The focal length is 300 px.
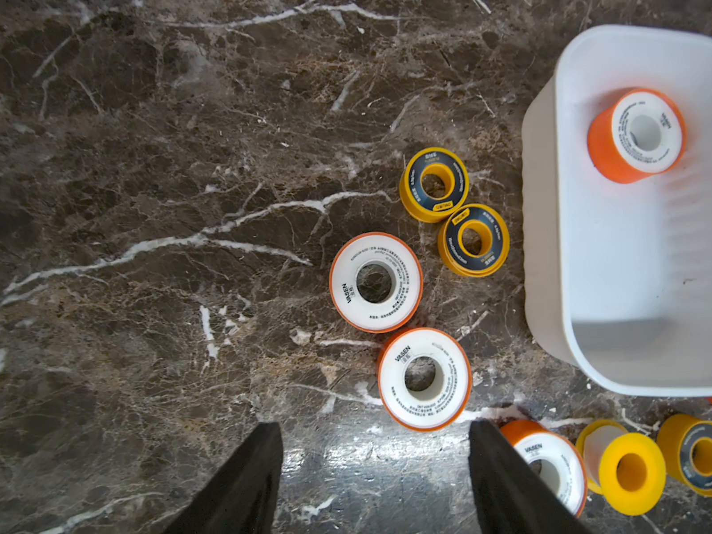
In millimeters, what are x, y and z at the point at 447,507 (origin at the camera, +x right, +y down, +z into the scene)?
(75, 183, 239)

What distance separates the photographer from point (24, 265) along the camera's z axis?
0.799 ft

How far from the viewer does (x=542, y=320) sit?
0.224m

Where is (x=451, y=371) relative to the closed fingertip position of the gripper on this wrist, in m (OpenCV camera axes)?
(0.067, 0.025, 0.130)

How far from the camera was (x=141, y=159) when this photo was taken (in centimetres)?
25.3

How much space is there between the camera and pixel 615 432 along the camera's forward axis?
0.229 metres

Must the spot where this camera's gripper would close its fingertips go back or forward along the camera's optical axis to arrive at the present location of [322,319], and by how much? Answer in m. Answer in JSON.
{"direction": "forward", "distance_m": 0.152}

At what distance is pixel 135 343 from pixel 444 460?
0.259 meters

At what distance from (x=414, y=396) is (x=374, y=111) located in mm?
228

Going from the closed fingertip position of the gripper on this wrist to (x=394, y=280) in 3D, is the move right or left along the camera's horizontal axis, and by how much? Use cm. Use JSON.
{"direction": "right", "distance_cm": 2.5}

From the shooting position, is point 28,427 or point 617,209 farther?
point 617,209

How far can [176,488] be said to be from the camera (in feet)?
0.766

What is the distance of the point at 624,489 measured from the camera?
22.1 cm

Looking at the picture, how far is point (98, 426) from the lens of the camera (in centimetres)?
23.6

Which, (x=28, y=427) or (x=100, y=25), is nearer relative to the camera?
(x=28, y=427)

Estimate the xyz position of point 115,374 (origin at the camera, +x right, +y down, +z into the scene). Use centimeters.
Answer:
(-18.1, 7.6, 23.9)

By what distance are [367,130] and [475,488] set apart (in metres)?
0.248

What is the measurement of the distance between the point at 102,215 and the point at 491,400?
13.62 inches

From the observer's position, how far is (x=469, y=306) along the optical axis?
25.3cm

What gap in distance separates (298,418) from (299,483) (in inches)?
1.83

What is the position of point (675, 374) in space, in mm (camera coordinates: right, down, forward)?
(238, 75, 208)

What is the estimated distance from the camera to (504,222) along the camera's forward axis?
0.241 meters

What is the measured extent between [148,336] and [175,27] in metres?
0.242

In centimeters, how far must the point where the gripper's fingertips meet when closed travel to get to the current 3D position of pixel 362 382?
15.4
